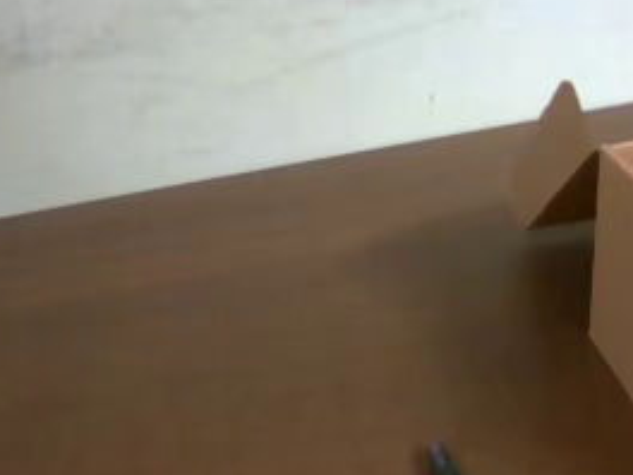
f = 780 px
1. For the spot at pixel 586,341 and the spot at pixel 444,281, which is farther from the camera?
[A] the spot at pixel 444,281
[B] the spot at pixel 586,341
A
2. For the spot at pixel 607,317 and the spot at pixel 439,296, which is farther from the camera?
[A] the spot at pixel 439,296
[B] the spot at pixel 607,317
A
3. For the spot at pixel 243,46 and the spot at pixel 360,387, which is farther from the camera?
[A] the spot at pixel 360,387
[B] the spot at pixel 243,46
B
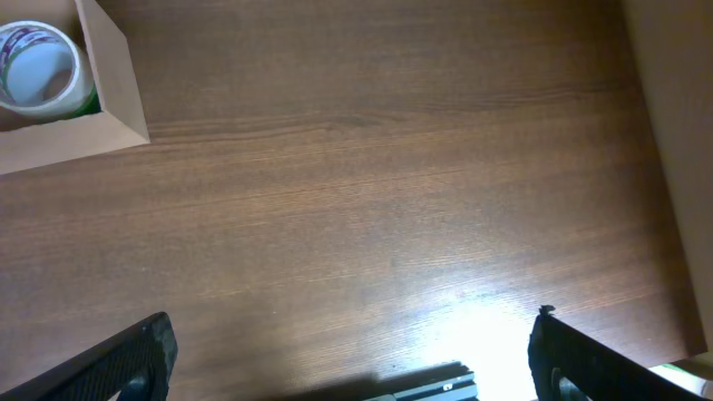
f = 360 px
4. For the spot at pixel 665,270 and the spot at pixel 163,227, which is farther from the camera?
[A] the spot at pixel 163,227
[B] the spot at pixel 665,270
B
